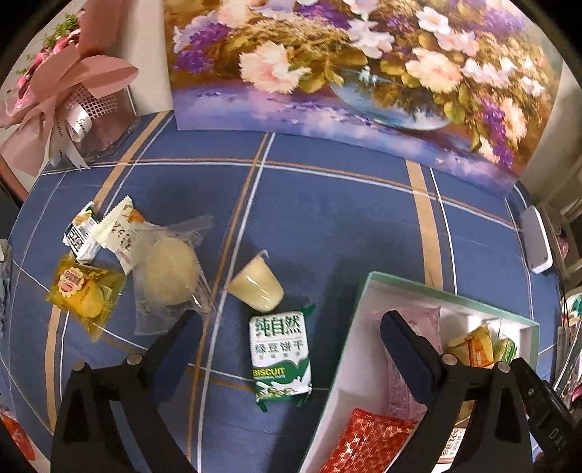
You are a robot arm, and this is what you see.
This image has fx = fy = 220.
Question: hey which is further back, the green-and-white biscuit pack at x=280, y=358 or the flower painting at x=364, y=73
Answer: The flower painting

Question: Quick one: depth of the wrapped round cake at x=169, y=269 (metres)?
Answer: Roughly 0.15 m

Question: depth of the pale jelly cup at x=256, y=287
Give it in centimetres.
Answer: Roughly 16 cm

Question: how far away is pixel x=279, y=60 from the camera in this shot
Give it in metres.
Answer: Roughly 0.19 m

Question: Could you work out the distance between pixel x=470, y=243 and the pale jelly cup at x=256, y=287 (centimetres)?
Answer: Roughly 26 cm

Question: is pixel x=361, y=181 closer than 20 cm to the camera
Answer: No

